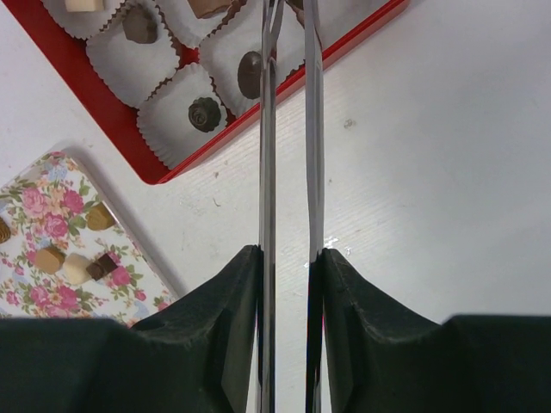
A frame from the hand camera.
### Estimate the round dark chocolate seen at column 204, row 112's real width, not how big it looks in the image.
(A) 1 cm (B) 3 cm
B

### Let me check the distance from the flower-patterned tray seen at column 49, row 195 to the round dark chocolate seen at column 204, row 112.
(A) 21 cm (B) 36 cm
A

